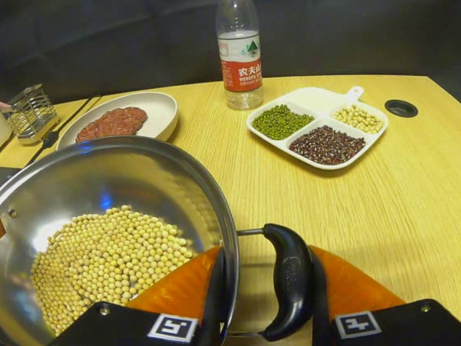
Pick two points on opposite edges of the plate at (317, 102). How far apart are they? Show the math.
Real size ~ 17.9 cm
Edges: (249, 129), (387, 127)
Apparent size = sqrt((387 - 249)**2 + (129 - 127)**2) = 138 px
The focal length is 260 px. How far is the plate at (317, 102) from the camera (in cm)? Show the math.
Distance = focal length * real size / apparent size = 260 * 17.9 / 138 = 33.7 cm
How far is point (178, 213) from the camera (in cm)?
21.1
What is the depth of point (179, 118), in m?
0.392
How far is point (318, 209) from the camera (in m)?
0.227
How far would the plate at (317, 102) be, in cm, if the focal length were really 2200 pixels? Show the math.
Distance = focal length * real size / apparent size = 2200 * 17.9 / 138 = 285.4 cm
